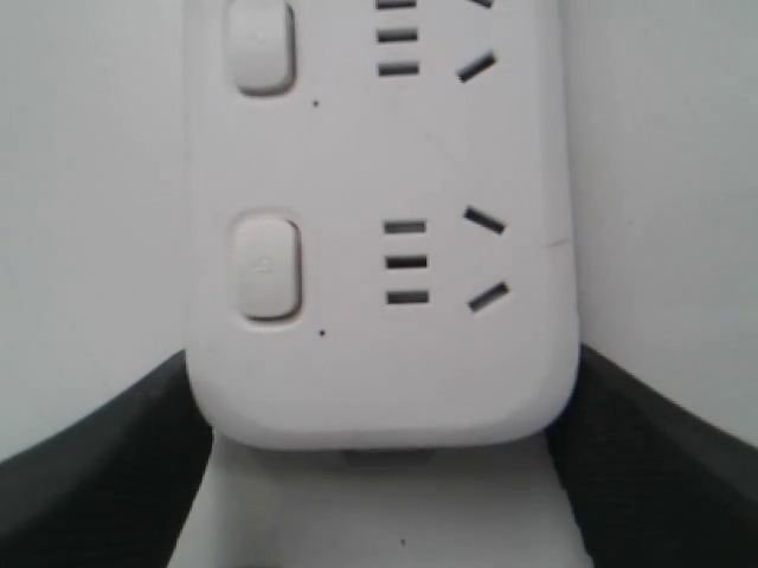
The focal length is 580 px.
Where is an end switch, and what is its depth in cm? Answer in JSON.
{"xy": [264, 264], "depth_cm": 9.9}
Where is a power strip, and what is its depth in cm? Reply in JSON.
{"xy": [379, 237], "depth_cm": 9.8}
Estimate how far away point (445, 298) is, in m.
0.097
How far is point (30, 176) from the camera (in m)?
0.141
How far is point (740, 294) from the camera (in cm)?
12.5
